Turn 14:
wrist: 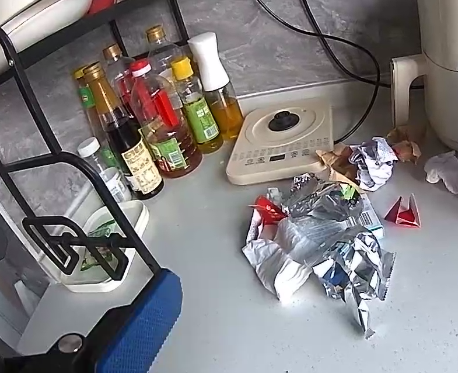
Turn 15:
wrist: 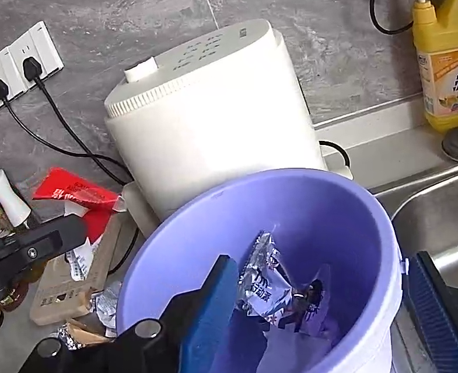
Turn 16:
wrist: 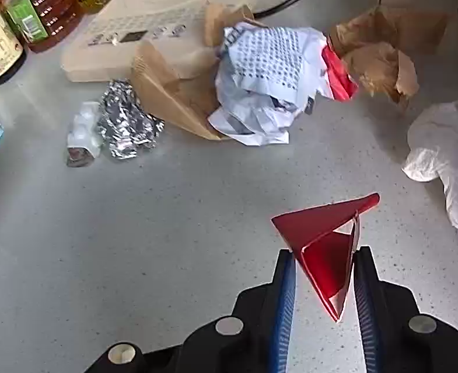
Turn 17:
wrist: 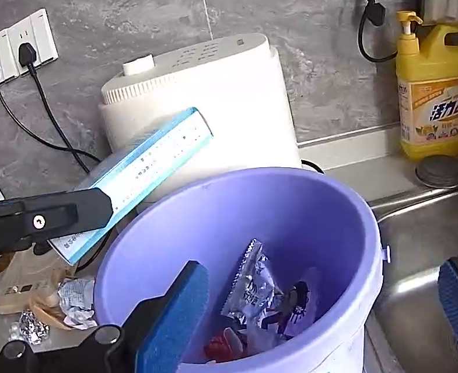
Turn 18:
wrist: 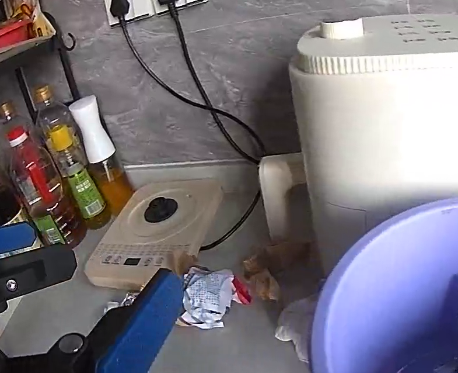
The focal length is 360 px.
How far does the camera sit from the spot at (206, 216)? Approximately 51.0cm.
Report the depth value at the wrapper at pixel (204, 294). Approximately 33.4cm.
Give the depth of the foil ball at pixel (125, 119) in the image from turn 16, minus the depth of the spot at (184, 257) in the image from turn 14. -28.1cm.
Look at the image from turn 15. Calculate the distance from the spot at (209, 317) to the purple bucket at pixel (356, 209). Approximately 16.5cm.
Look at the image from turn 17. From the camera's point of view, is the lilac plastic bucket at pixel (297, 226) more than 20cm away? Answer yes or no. Yes.
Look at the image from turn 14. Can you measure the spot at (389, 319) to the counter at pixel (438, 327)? Approximately 4.8cm.
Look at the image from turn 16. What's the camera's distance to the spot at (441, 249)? Approximately 14.1cm.
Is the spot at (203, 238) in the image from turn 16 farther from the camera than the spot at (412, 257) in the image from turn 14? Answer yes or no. No.
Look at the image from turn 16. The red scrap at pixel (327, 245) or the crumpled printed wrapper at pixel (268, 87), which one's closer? The red scrap.
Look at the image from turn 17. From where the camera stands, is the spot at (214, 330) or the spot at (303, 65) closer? The spot at (214, 330).
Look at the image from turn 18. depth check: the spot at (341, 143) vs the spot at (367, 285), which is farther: The spot at (341, 143).
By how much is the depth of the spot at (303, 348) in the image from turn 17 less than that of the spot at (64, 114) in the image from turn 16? 13.6cm.
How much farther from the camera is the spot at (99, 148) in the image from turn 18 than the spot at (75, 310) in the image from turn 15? 8.8cm.
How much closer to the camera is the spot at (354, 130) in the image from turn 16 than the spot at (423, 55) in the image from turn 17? 24.1cm.
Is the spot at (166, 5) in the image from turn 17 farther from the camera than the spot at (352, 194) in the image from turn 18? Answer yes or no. Yes.
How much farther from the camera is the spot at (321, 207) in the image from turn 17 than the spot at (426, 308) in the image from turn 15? 18.4cm.
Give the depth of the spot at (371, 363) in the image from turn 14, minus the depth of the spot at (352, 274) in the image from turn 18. 9.3cm.
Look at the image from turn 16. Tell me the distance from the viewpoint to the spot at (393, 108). Approximately 18.9cm.
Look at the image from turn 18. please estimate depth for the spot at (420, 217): Approximately 19.9cm.
